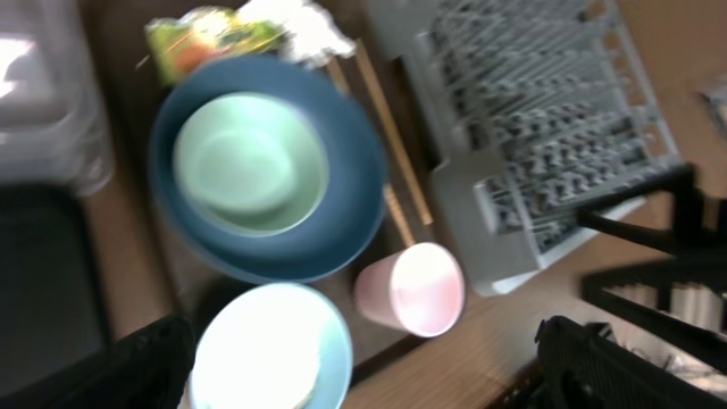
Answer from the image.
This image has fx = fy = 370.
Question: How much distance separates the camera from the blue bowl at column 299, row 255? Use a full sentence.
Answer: The estimated depth of the blue bowl at column 299, row 255 from the camera is 334 millimetres.

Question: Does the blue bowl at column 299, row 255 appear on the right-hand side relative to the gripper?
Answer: No

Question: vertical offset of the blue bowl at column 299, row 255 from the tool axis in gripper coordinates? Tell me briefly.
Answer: Move 115 millimetres down.

